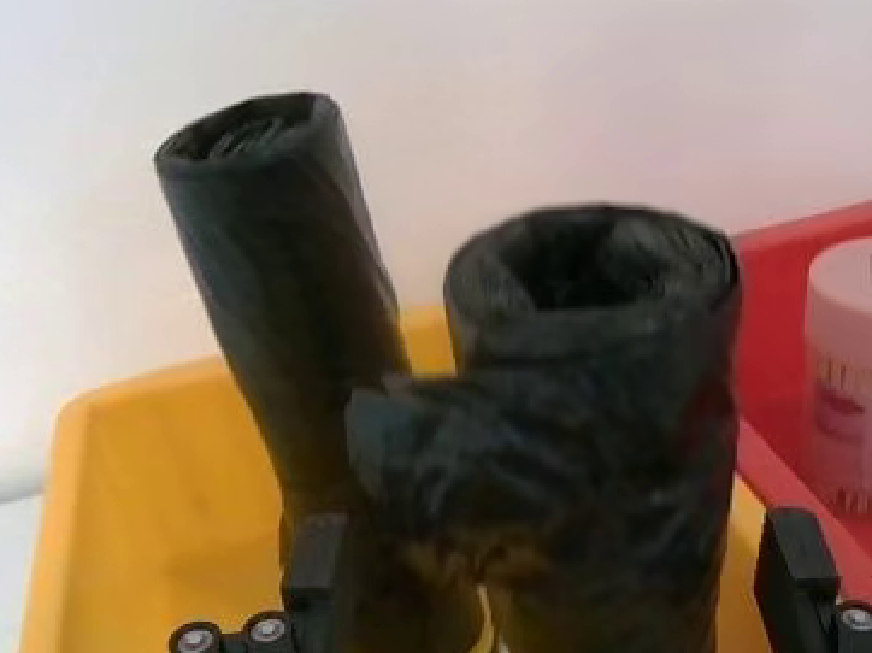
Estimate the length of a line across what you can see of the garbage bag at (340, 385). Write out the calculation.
Actual span ≈ 4.0 cm
Edges: (253, 412), (407, 366)
Apparent span = √((407 − 253)² + (412 − 366)²) = 161 px
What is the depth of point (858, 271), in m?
0.302
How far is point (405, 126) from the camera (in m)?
0.342
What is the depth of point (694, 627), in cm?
16.8
